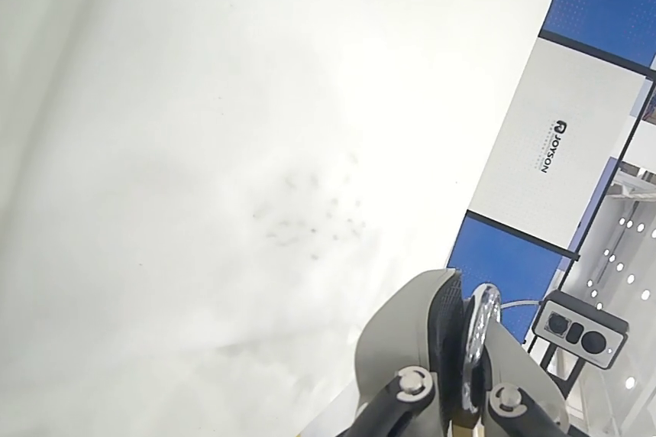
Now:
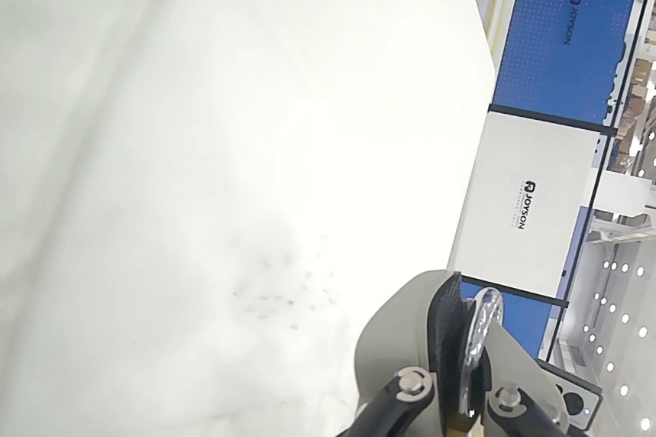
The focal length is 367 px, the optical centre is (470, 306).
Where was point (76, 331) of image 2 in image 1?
[74, 247]
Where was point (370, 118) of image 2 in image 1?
[421, 21]
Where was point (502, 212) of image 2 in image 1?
[527, 151]
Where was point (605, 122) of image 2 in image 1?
[653, 66]
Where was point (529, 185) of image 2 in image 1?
[560, 125]
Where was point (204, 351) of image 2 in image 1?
[219, 277]
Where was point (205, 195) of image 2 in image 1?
[228, 92]
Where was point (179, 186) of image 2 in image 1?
[200, 76]
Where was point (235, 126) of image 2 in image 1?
[271, 7]
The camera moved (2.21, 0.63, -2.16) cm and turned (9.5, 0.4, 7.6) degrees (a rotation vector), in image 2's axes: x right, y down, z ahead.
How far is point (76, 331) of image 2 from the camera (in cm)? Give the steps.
Match in image 1: (74, 247)
Lens distortion: too large to triangulate
Depth ≈ 12.8 cm
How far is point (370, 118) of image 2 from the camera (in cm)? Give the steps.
Match in image 1: (421, 21)
Lens distortion: too large to triangulate
Depth ≈ 27.8 cm
